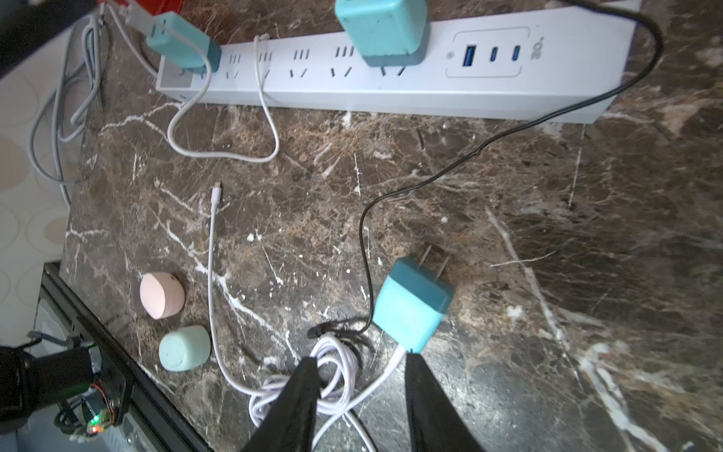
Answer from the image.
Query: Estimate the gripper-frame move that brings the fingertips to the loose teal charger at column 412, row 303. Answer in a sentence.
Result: You'd move 3.1 centimetres to the right, 2.3 centimetres down and 5.8 centimetres forward.
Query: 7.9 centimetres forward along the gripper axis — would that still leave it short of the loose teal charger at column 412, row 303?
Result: No
